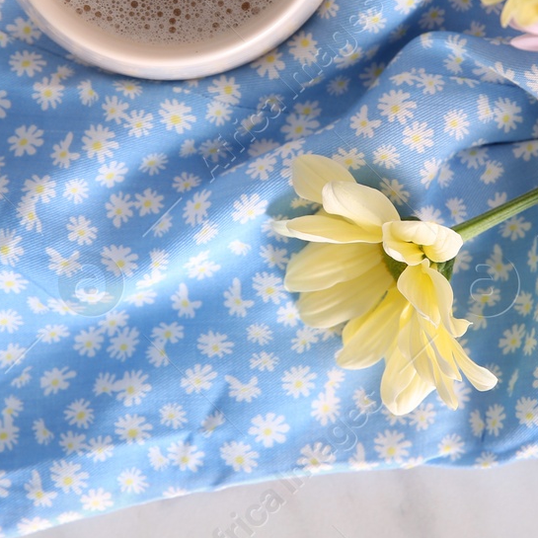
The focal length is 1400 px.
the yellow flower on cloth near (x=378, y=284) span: 72 mm.
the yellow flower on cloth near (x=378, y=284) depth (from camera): 350 mm.
